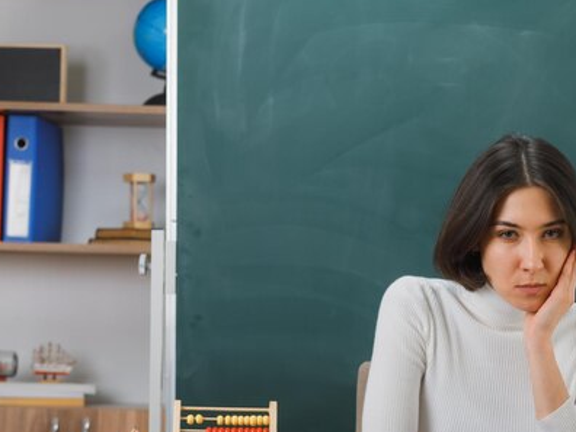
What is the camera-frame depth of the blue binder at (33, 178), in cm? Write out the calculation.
Edge pixels: (35, 115), (32, 242)
Physical span across the line of sight ~ 25.3 cm
Span in pixels = sqrt((35 - 32)**2 + (242 - 115)**2) = 127 px
Focal length ~ 1810 px
Distance from the camera = focal length * physical span / span in pixels = 1810 * 25.3 / 127 = 360.6 cm
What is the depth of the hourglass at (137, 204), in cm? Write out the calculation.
Edge pixels: (140, 171), (140, 229)
Physical span across the line of sight ~ 11.8 cm
Span in pixels = 229 - 171 = 58 px
Distance from the camera = focal length * physical span / span in pixels = 1810 * 11.8 / 58 = 368.2 cm
